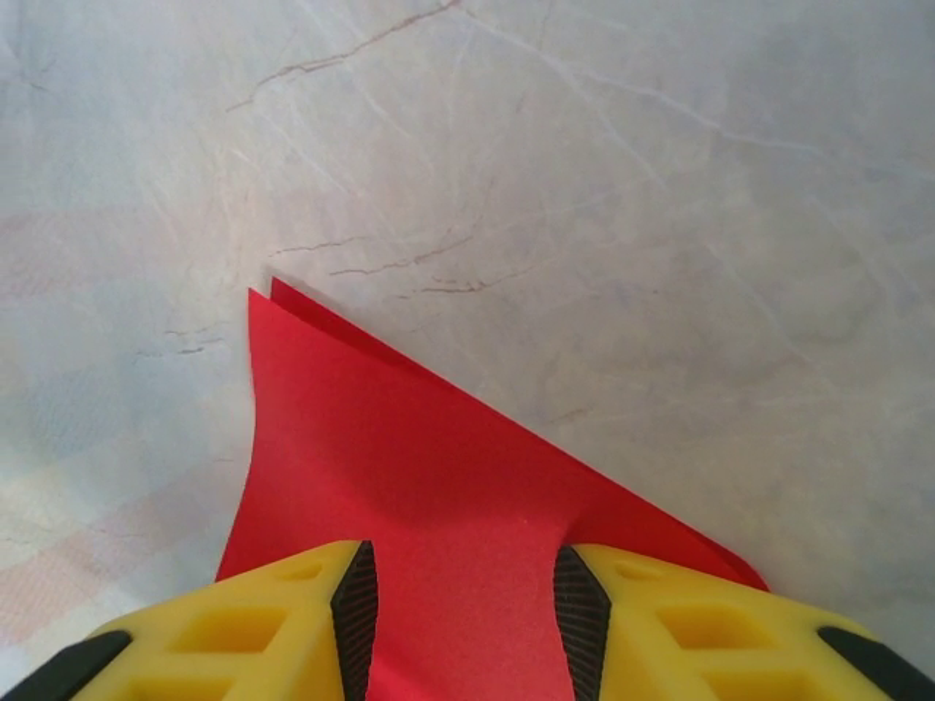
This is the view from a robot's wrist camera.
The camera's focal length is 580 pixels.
How far left/right must the TCP travel to sit in line with the red paper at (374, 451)?
Answer: left: 0.017 meters
how far forward along the approach axis is the red paper relative to the finger tips
a: 0.018 meters
b: 0.032 meters
c: 0.057 meters
Answer: a
Find how much the red paper is above or below the end effector axis, per the wrist camera.
Answer: up: 0.010 meters
